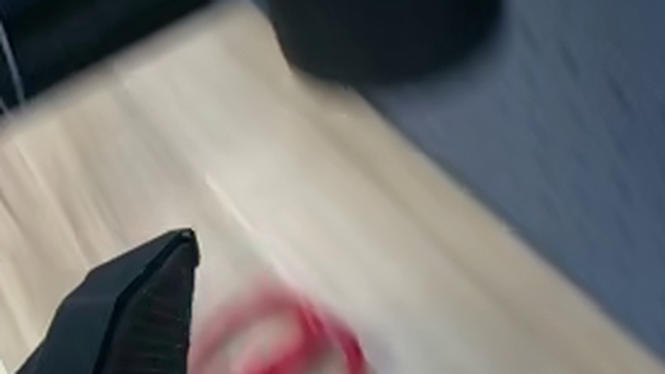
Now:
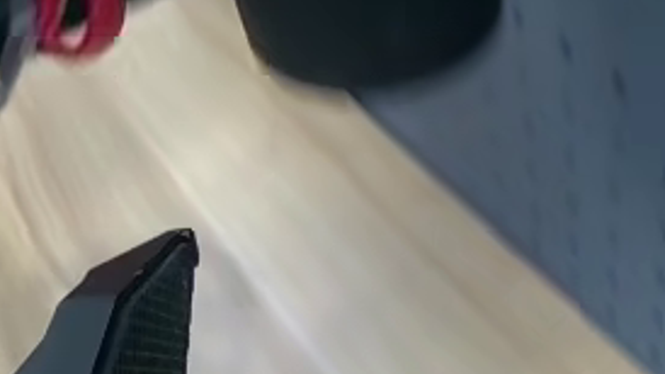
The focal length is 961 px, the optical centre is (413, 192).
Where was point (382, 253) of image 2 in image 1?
[412, 260]
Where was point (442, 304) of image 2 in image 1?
[470, 306]
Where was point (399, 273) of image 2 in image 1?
[428, 277]
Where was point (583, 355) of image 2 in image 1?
[604, 351]
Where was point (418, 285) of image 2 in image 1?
[447, 288]
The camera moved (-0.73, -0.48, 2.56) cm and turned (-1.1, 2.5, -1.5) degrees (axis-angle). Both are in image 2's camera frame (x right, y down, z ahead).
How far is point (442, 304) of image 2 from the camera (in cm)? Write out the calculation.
Match in image 1: (470, 306)
Lens distortion: small
Corrected for the turn = (470, 306) rotated by (1.1, -2.5, 1.5) degrees = (425, 288)
Shift in x = 425 − 442 = -17 px
Pixels from centre = 425 − 413 = 12 px
Depth = (focal length × move right − pixels from centre × move ahead) / shift = (961 × (-0.73) − 12 × 2.56) / (-17) = (-701.53 − 30.72) / (-17) = -732.25 / (-17) = 43.1 cm
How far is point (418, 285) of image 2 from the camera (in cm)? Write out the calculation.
Match in image 1: (447, 288)
Lens distortion: small
Corrected for the turn = (447, 288) rotated by (1.1, -2.5, 1.5) degrees = (403, 270)
Shift in x = 403 − 418 = -15 px
Pixels from centre = 403 − 413 = -10 px
Depth = (focal length × move right − pixels from centre × move ahead) / shift = (961 × (-0.73) − (-10) × 2.56) / (-15) = (-701.53 − (-25.6)) / (-15) = -675.93 / (-15) = 45.1 cm
